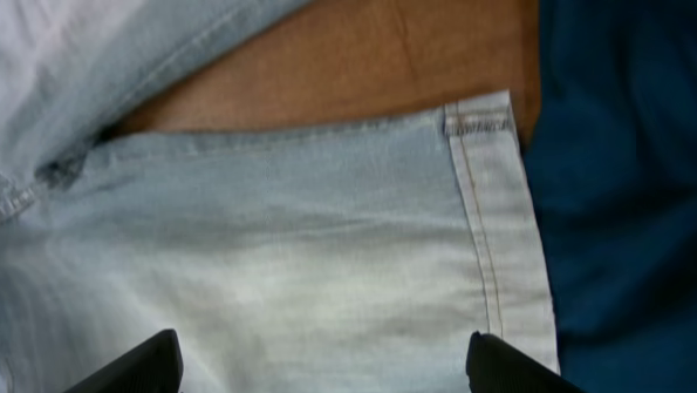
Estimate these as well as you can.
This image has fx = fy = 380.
Question: Vertical misalignment, gripper frame, to the dark blue garment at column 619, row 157: how much and which way in centimeters?
Answer: 1.6 centimeters up

Question: How much left-right adjustment before the fingers are lined up with the dark blue garment?
[a] 14.5 centimeters to the right [b] 14.5 centimeters to the left
Answer: [a] 14.5 centimeters to the right

Question: Along the tool's pointing axis, how far past the tip is the dark blue garment?
[a] 11.5 centimeters [b] 30.8 centimeters [c] 50.4 centimeters [d] 18.8 centimeters
Answer: [a] 11.5 centimeters

